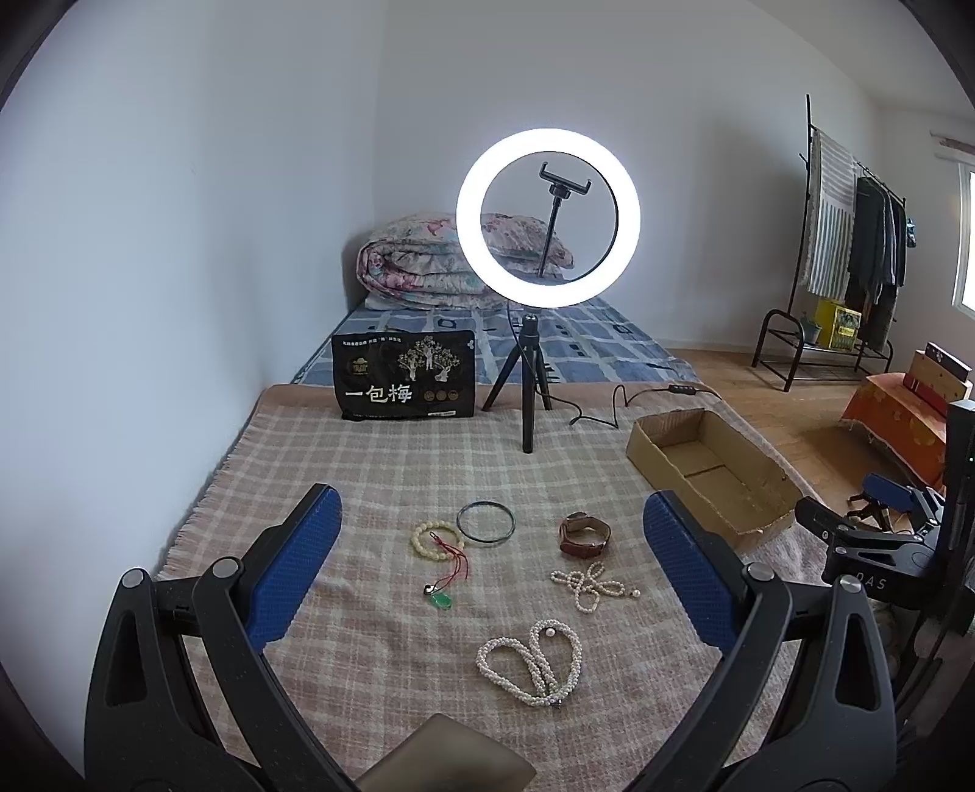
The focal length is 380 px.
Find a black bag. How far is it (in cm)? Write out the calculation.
Location: (387, 375)
Edges: (333, 376), (474, 373)
Size in pixels = √((474 − 333)² + (376 − 373)²) = 141 px
Real size ≈ 23.4 cm
Depth = focal length × real size / size in pixels = 380 × 23.4 / 141 = 63.1 cm
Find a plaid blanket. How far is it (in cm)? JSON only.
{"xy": [367, 661], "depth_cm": 25.6}
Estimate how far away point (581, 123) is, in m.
1.404
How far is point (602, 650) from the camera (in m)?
0.274
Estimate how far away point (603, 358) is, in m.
0.948
